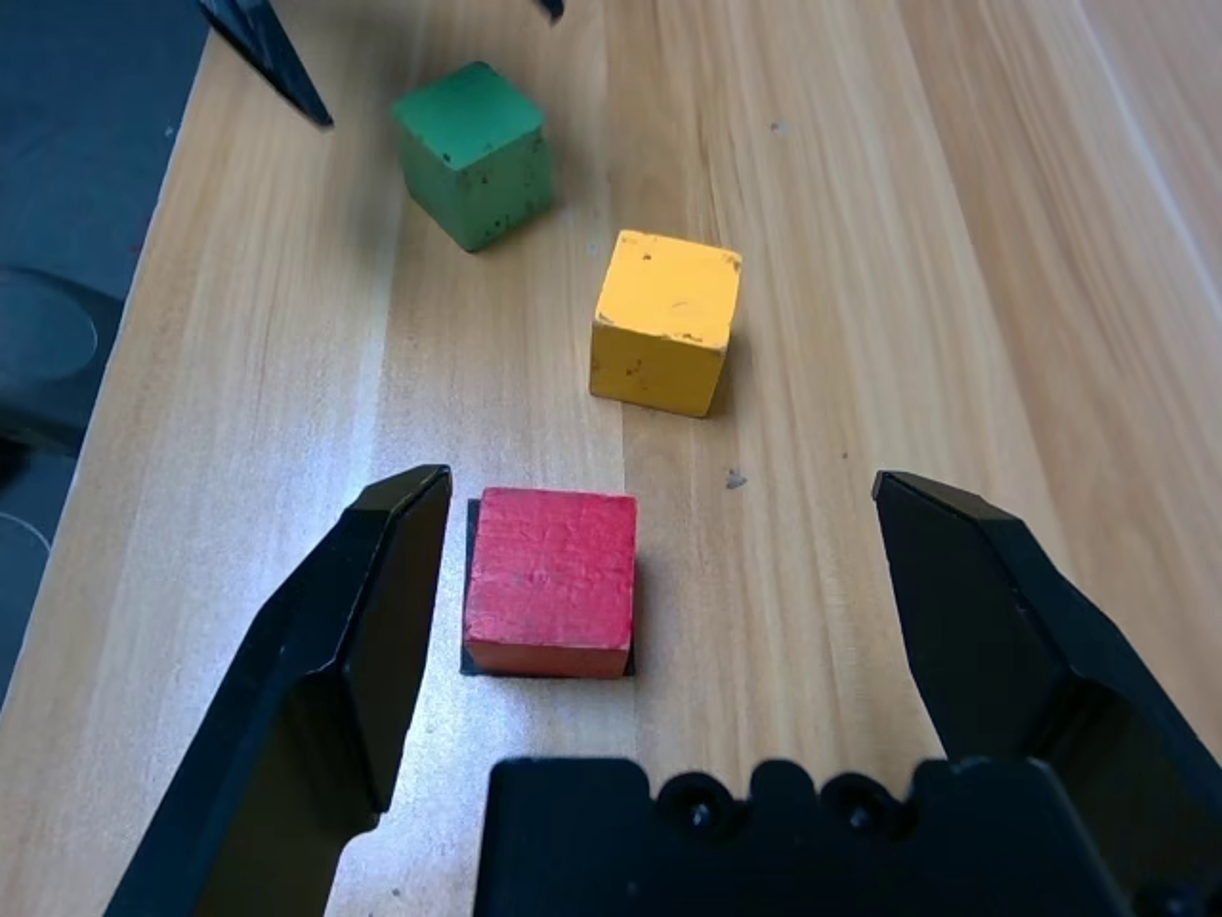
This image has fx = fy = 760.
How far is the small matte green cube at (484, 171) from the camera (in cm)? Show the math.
True size ≈ 5.5 cm
Edges: (441, 80), (512, 228)
Size in the image = √((512 - 441)² + (228 - 80)²) = 164 px
Distance from the camera = focal length × true size / size in the image = 760 × 5.5 / 164 = 25.5 cm
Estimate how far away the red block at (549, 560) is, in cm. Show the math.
True size ≈ 4.7 cm
Edges: (545, 673), (553, 492)
Size in the image = √((553 - 545)² + (673 - 492)²) = 181 px
Distance from the camera = focal length × true size / size in the image = 760 × 4.7 / 181 = 19.7 cm
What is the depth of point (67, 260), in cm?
115.6
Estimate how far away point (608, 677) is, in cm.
20.4
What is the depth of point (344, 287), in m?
0.262
